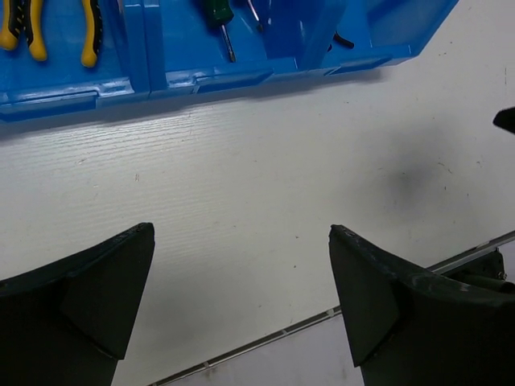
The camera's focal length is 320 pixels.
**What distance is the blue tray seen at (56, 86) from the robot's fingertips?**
Approximately 18.7 cm.

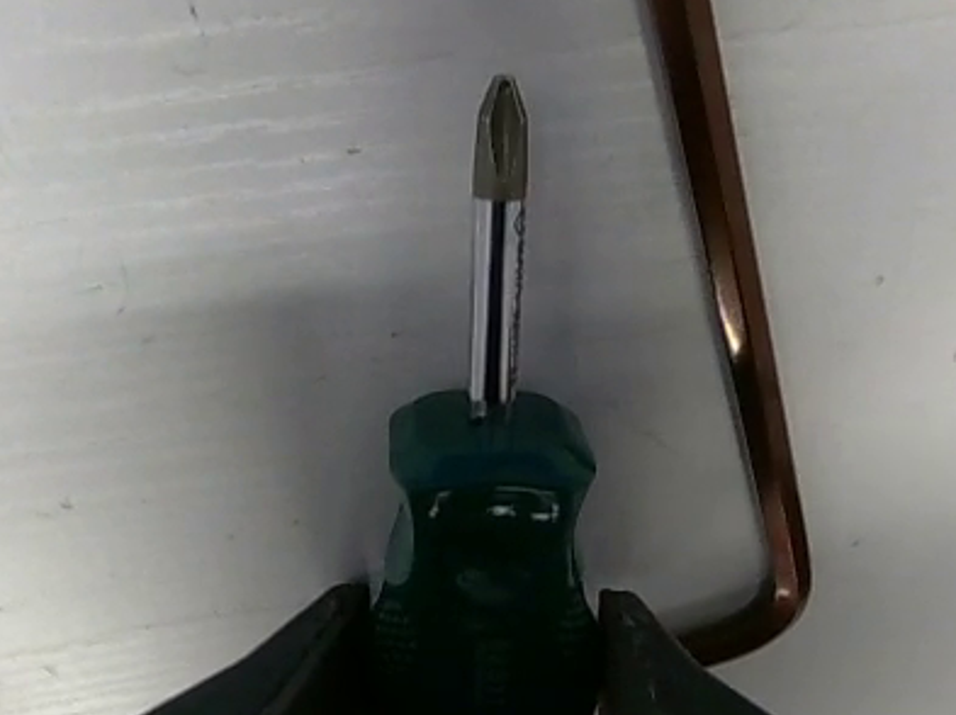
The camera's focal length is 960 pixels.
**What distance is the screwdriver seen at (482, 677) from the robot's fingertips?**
Approximately 2.9 cm.

